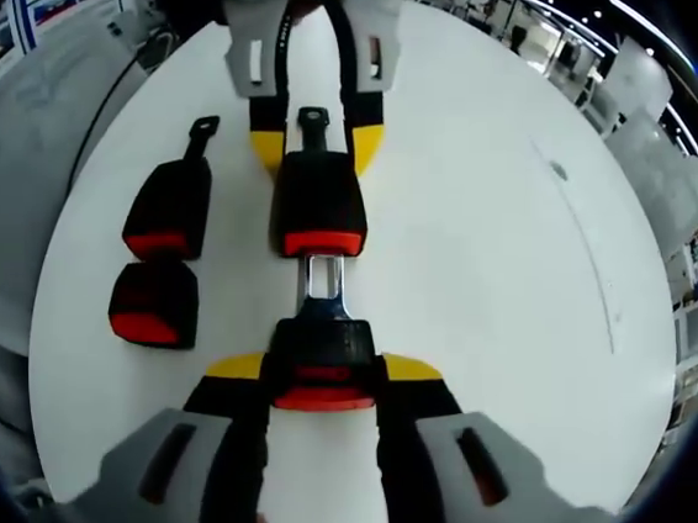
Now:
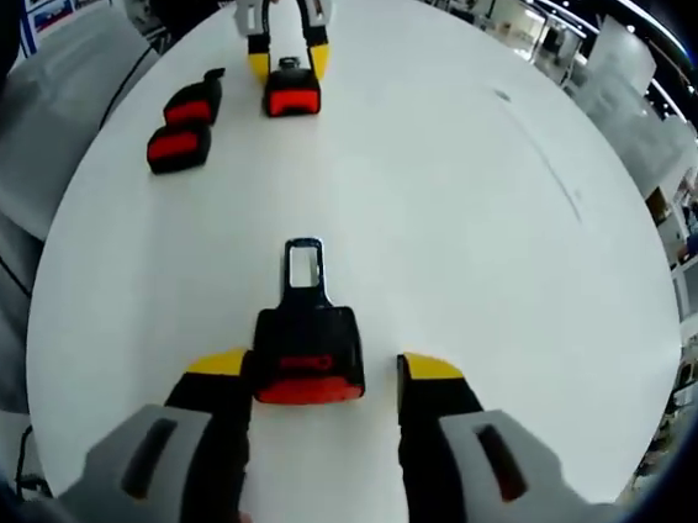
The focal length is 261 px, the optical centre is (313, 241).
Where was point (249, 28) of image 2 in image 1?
[252, 82]
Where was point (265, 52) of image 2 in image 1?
[279, 128]
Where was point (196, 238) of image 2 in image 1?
hidden
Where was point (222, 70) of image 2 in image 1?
[215, 122]
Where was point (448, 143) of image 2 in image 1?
[513, 286]
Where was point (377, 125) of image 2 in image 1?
[435, 264]
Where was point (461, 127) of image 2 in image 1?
[528, 247]
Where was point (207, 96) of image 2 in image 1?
[180, 214]
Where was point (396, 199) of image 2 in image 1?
hidden
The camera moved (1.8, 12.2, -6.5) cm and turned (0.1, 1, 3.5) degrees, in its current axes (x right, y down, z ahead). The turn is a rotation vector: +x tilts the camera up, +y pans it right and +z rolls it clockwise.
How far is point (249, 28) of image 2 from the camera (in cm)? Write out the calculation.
Match in image 1: (252, 82)
Lens distortion: too large to triangulate
Depth ≈ 18.6 cm
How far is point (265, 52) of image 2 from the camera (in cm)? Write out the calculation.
Match in image 1: (279, 128)
Lens distortion: too large to triangulate
Depth ≈ 20.7 cm
